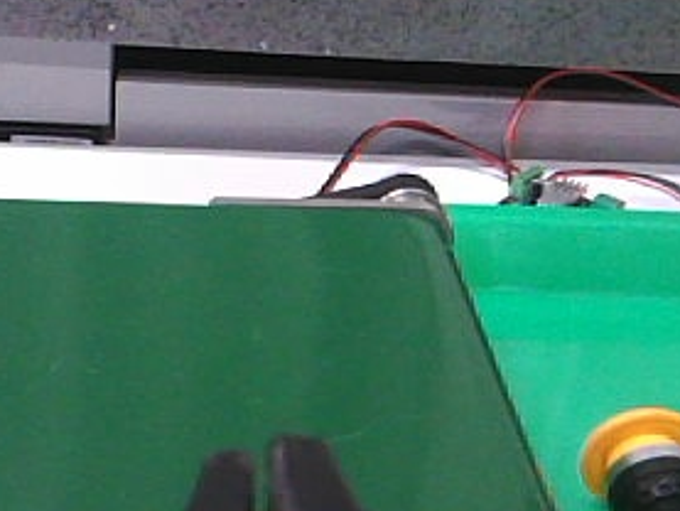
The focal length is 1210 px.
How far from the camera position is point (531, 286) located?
48.8 cm

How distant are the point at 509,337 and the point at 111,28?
224 millimetres

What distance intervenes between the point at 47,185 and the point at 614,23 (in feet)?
0.876

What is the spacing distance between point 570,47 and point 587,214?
0.342 feet

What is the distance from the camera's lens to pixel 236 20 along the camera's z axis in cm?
53.9

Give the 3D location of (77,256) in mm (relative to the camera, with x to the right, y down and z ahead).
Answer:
(-78, 0, 355)

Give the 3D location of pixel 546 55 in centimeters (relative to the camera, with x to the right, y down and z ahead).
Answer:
(9.5, -9.2, 56.2)

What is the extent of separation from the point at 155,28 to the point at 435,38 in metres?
0.127

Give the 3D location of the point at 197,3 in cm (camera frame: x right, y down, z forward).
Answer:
(-6.4, -11.2, 53.3)

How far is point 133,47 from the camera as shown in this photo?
1.867 ft

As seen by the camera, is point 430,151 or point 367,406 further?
point 430,151

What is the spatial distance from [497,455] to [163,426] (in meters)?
0.081

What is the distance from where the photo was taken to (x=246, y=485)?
0.102 metres

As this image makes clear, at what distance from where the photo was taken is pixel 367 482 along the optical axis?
0.284m

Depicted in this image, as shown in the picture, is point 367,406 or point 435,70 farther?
point 435,70

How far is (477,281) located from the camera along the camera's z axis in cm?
48.5

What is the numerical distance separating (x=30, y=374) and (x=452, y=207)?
0.224 m

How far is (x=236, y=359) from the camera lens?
1.051 feet

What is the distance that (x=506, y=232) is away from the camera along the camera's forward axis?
481mm

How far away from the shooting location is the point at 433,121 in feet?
1.944
